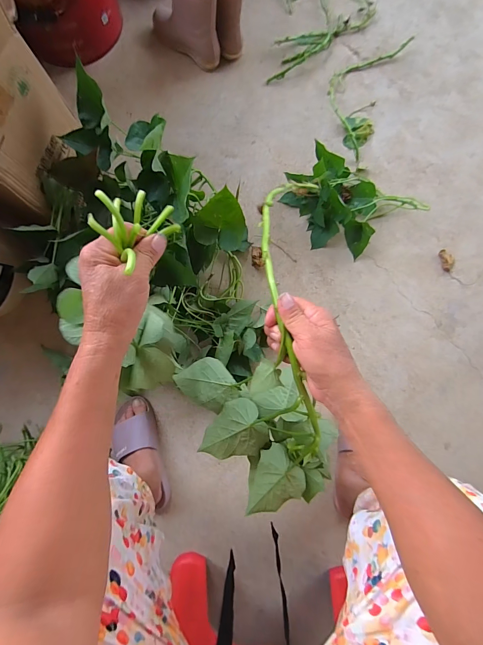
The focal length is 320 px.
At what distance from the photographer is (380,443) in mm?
272

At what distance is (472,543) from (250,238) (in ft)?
2.201

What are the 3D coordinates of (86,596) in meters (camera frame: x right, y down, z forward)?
(-0.113, 0.200, 0.235)

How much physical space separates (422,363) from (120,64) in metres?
1.078

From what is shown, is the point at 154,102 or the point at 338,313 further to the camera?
the point at 154,102

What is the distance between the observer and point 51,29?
736mm

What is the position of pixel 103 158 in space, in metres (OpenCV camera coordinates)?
(-0.266, -0.315, 0.620)

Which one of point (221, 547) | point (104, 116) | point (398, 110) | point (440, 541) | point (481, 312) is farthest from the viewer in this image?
point (398, 110)

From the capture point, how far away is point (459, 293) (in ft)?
2.446

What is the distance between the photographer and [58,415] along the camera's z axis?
25.2 centimetres

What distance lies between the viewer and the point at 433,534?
0.240 m

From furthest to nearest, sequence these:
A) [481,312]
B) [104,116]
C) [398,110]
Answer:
[398,110]
[481,312]
[104,116]

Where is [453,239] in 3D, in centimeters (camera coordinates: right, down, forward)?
(50.2, -19.7, 76.4)

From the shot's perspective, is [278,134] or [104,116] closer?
[104,116]

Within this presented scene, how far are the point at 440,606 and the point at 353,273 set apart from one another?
0.631m

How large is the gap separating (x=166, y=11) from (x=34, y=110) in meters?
0.520

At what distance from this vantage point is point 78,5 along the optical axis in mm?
719

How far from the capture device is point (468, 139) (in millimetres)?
802

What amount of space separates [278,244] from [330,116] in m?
0.372

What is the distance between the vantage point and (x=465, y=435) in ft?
2.256

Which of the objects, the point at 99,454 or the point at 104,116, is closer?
the point at 99,454

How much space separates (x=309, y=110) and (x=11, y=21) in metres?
0.635

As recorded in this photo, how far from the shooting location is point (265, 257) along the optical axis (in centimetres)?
35.1
